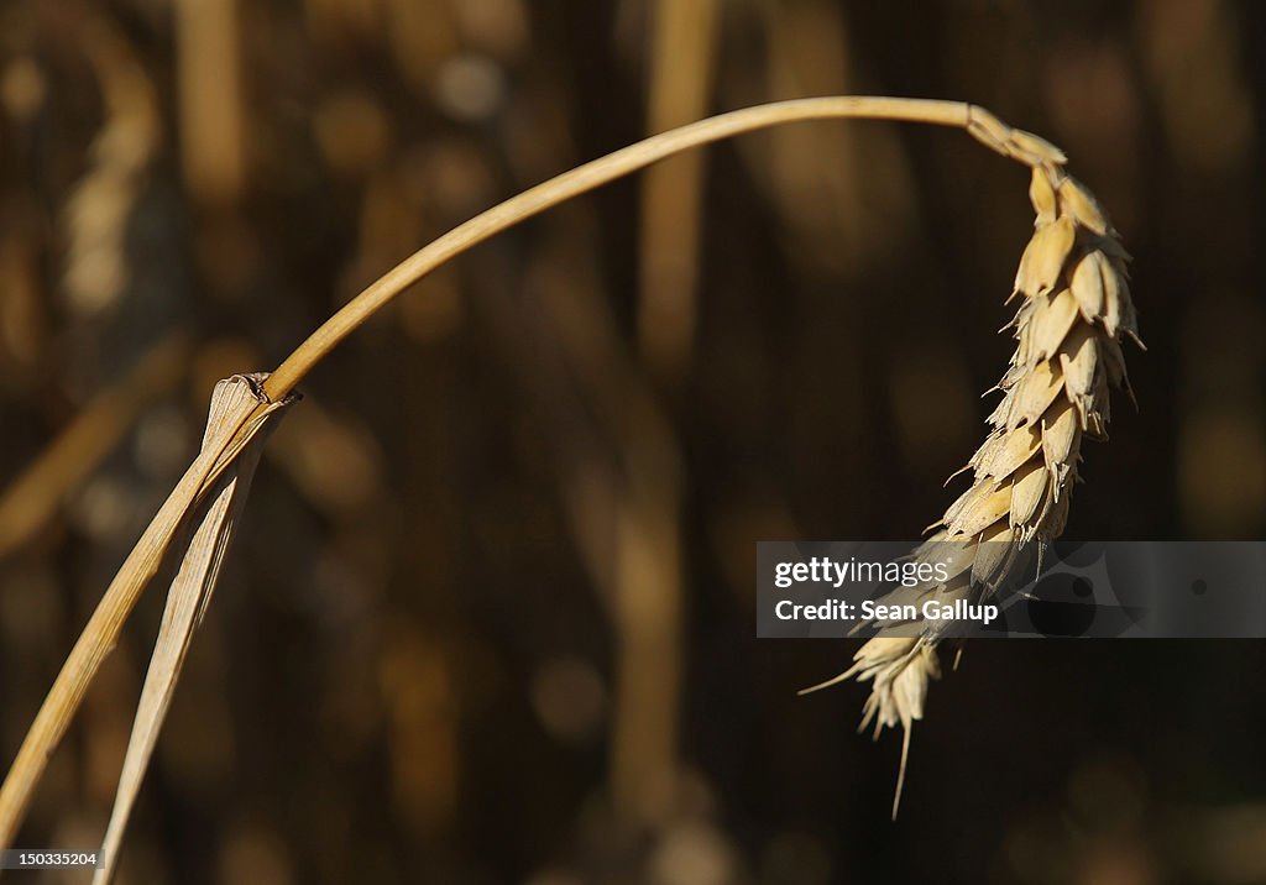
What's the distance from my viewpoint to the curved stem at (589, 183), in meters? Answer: 0.186 m
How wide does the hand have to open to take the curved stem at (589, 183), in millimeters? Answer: 3 mm
